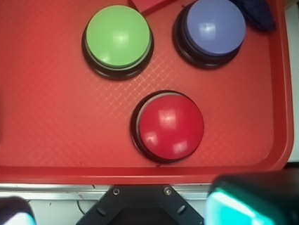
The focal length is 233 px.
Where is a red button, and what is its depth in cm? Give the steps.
Pixel: (170, 126)
Edge pixels: (139, 149), (195, 105)
Size in the image = √((195 − 139)² + (149 − 105)²) = 71 px
Physical size ≈ 8.0 cm
Distance from the camera = focal length × physical size ÷ size in the image = 233 × 8.0 ÷ 71 = 26.3 cm
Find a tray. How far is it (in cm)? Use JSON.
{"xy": [38, 60], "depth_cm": 28.6}
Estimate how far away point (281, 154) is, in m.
0.278
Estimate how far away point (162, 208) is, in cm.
26.5
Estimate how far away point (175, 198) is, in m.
0.268
